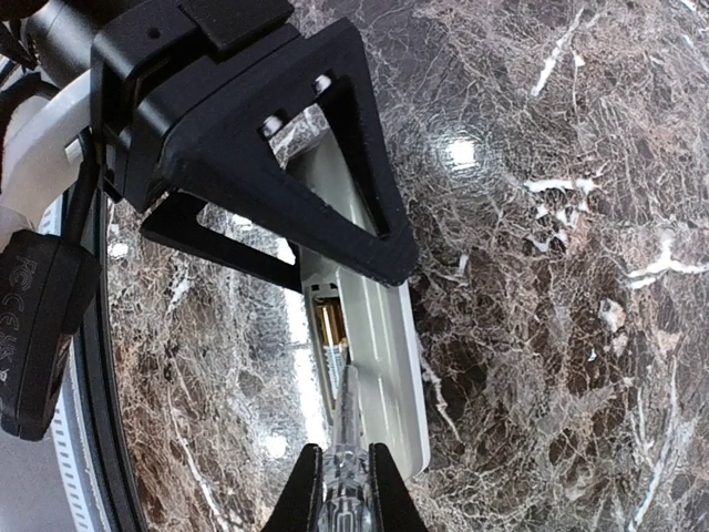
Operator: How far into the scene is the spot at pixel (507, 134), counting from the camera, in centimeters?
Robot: About 18.0 centimeters.
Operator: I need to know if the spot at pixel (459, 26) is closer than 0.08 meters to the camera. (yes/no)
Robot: no
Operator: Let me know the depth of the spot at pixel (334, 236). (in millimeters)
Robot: Looks like 99 millimeters.
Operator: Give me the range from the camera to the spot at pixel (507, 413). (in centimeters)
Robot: 16.5 centimeters.
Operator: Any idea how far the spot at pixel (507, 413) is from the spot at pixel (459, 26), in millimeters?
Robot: About 223 millimeters.
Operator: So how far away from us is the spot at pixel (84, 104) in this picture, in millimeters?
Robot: Roughly 74 millimeters.
